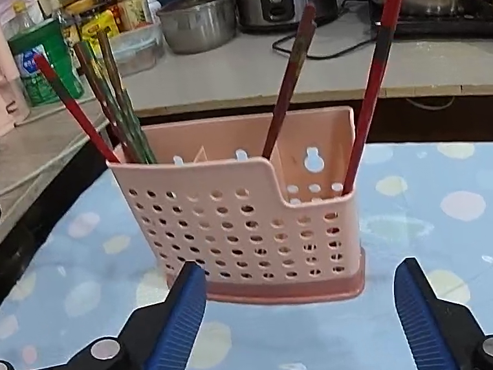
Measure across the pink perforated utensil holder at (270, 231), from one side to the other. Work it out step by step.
Real span ≈ 15.8 cm
Edge pixels: (228, 117), (245, 302)
Apparent span = √((245 - 228)² + (302 - 117)²) = 186 px
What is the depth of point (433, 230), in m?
0.37
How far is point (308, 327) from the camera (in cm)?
30.6
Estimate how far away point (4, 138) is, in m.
0.60
